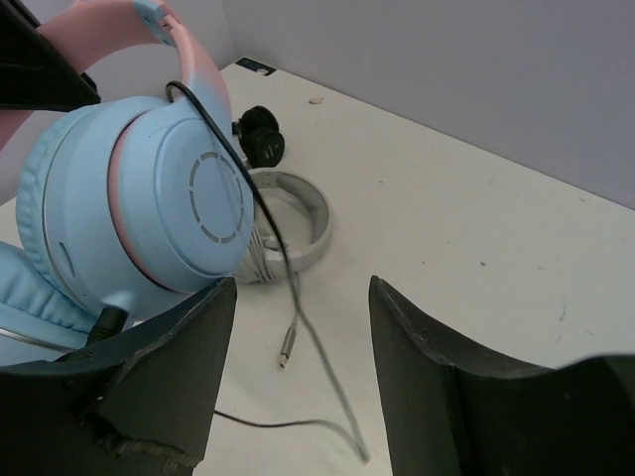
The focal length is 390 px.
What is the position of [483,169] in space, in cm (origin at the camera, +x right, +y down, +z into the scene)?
(27.3, -12.3, 63.8)

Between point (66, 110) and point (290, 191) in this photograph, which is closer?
point (66, 110)

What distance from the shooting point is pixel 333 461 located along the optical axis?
1.311 ft

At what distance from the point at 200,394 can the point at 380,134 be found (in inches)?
26.28

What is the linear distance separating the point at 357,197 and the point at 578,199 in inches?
13.17

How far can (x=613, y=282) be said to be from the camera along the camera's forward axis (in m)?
0.497

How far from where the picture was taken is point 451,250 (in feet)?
1.793

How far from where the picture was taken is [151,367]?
74 millimetres

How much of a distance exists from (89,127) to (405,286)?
1.470 feet

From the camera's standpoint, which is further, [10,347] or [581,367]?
[10,347]

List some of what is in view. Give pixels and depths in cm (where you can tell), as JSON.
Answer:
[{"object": "ear cup", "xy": [159, 208], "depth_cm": 11.8}, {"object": "cable", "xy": [268, 213]}, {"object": "metal plug", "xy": [287, 344], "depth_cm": 46.5}]

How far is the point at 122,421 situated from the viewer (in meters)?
0.064

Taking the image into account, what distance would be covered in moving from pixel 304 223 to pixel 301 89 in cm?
37.2

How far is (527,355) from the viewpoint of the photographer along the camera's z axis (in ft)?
1.474

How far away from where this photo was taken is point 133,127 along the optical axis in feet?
0.407

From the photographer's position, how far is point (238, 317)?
0.508 meters

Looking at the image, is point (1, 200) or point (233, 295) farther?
point (1, 200)

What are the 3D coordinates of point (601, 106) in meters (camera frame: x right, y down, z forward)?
(0.375, -0.182, 0.507)
